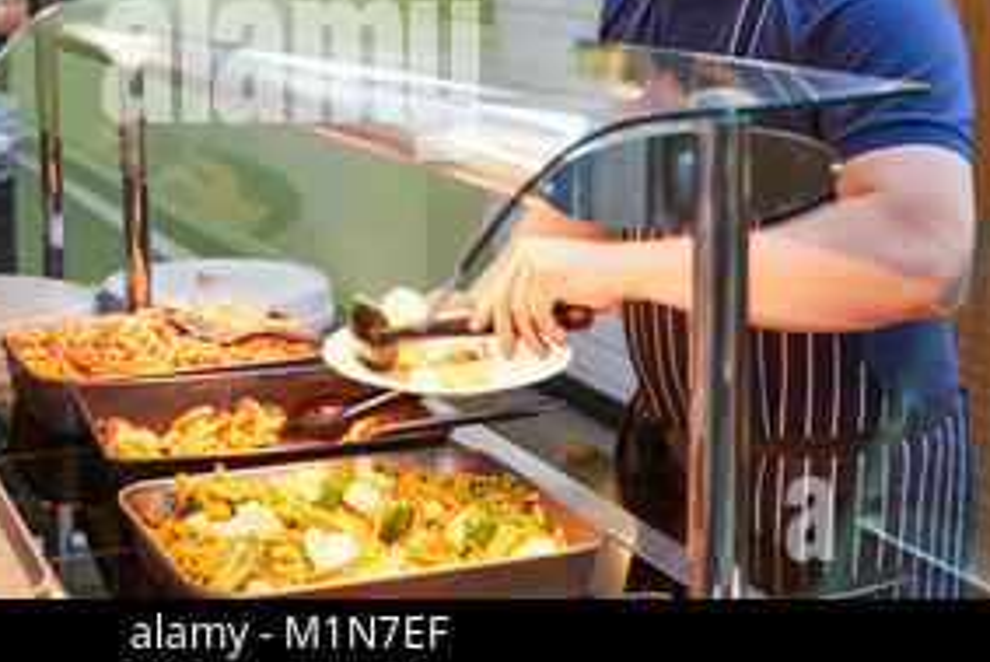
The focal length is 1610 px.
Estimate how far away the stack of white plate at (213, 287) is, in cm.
239.5
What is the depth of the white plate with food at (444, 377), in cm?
161.7
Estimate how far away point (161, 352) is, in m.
1.96
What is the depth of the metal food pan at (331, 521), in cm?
130.3
